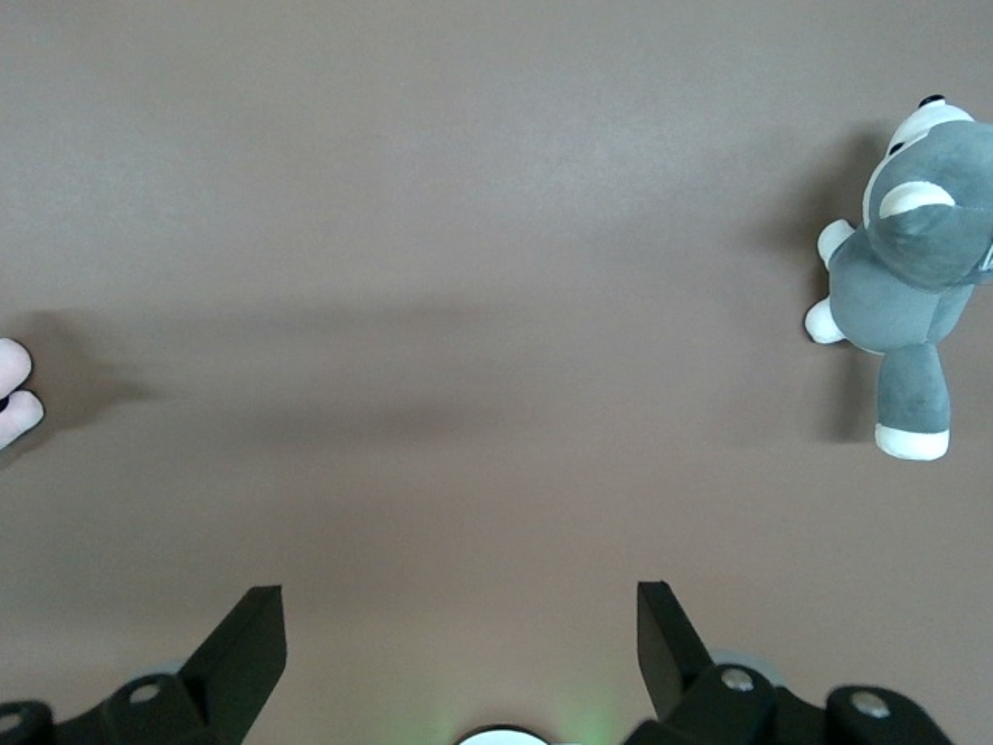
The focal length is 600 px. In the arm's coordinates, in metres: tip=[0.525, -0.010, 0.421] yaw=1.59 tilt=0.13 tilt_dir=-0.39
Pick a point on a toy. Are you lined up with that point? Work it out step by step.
Toy: pixel (905, 272)
Going straight down, the gripper lands at: (506, 335)
Gap right in the picture ≈ 0.299 m
Gap up in the picture ≈ 0.066 m
Picture right, in the arm's axes = (cos(yaw), sin(yaw)) = (cos(1.59), sin(1.59)) = (-0.019, 1.000)
Picture up, in the arm's axes = (-sin(yaw), cos(yaw)) = (-1.000, -0.019)
Move = gap right * picture right + gap up * picture up = 0.299 * (-0.019, 1.000) + 0.066 * (-1.000, -0.019) = (-0.072, 0.298) m
New position = tip + move = (0.525, -0.010) + (-0.072, 0.298) = (0.453, 0.288) m
Distance to move = sqrt((-0.072)^2 + 0.298^2) = 0.307 m
Lined up (within 0.02 m)? 0.307 >= 0.02, so no
